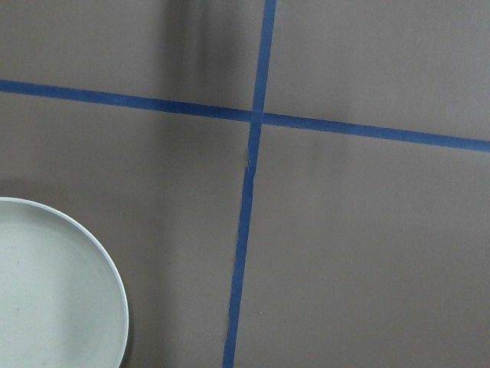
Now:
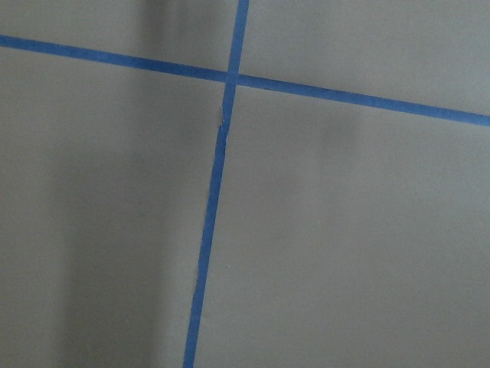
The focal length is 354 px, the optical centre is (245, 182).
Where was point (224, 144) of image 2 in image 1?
[251, 186]
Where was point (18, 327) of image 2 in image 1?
out of view
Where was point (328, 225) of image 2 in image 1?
[360, 263]
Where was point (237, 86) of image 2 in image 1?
[263, 124]
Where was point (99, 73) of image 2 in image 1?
[118, 117]
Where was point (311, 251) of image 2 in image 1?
[342, 290]
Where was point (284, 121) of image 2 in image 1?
[312, 160]
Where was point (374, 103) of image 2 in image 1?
[402, 137]
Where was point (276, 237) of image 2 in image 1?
[307, 278]
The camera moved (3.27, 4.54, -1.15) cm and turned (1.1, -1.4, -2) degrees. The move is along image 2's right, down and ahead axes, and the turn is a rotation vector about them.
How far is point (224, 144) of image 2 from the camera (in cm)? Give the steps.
Same point in image 1: (251, 186)
Lens distortion: small
Corrected for the turn = (251, 186) rotated by (-1.1, 1.4, 2) degrees = (259, 193)
Disparity in y = 193 - 144 = 49 px
Pixels from centre = 193 - 182 = 11 px
Depth = (focal length * move down - pixels from centre * move ahead) / disparity = (354 * 4.54 - 11 * (-1.15)) / 49 = (1607.16 - (-12.65)) / 49 = 1619.81 / 49 = 33.1 cm
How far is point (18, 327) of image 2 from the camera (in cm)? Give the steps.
Same point in image 1: out of view, so can't triangulate
Depth ~ 32.4 cm
